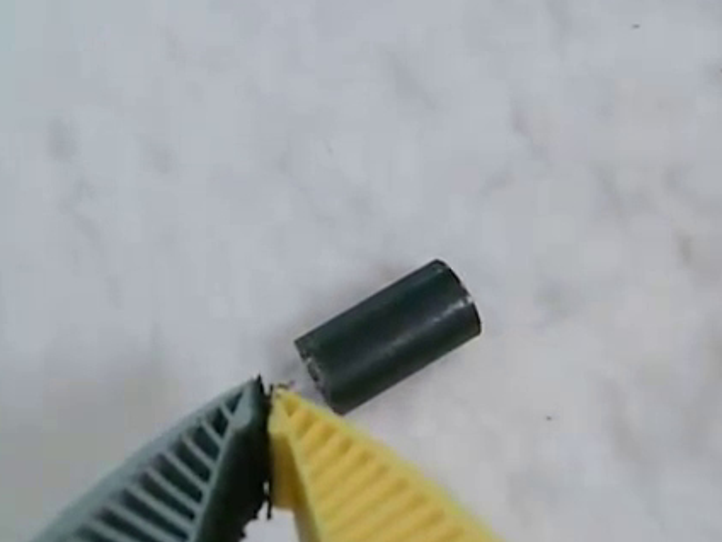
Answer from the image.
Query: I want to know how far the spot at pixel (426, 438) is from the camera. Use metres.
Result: 0.163 metres
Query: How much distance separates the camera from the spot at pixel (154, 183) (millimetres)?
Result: 183 millimetres
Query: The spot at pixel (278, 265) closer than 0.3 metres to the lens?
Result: yes
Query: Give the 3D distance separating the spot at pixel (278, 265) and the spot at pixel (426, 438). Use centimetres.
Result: 5.1 centimetres
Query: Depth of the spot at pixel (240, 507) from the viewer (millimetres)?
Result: 108 millimetres
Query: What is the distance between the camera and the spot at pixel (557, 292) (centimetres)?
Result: 17.4 centimetres
